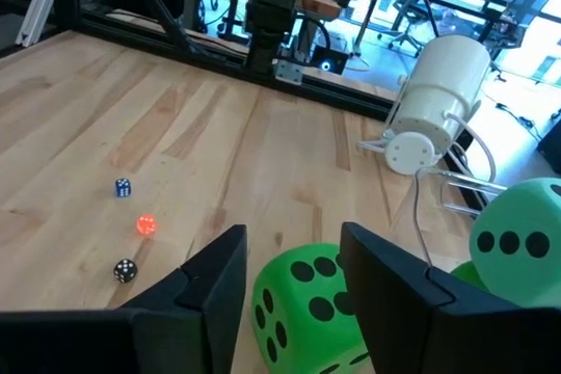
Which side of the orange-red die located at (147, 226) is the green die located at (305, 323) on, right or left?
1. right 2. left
1
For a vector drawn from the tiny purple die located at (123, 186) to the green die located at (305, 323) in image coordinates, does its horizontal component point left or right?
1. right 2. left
1
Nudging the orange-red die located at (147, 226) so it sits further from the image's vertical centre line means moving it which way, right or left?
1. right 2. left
2
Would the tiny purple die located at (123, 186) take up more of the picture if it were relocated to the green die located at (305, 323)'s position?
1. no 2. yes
2
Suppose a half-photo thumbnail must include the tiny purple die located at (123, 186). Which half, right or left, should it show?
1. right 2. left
2
